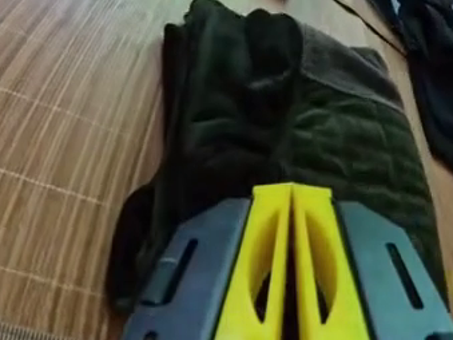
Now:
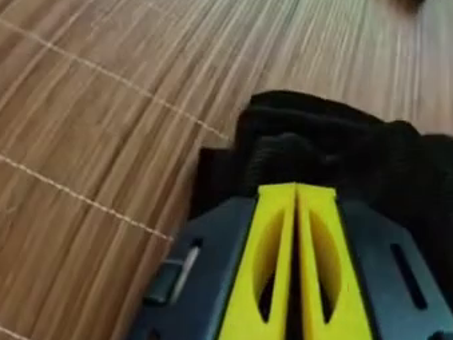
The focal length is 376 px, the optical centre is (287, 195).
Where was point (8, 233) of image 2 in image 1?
[93, 90]
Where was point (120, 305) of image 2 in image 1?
[151, 121]
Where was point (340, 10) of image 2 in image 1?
[235, 0]
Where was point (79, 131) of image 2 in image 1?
[117, 53]
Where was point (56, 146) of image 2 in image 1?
[108, 58]
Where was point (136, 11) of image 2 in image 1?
[129, 2]
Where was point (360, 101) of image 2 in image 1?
hidden
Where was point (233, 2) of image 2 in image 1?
out of view
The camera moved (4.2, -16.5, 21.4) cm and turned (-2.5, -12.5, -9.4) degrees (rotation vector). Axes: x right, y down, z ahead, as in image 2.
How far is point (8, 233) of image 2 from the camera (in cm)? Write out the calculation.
Match in image 1: (93, 90)
Lens distortion: too large to triangulate
Estimated depth: about 15.7 cm
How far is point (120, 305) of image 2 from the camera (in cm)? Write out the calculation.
Match in image 1: (151, 121)
Lens distortion: too large to triangulate
Estimated depth: about 17.5 cm
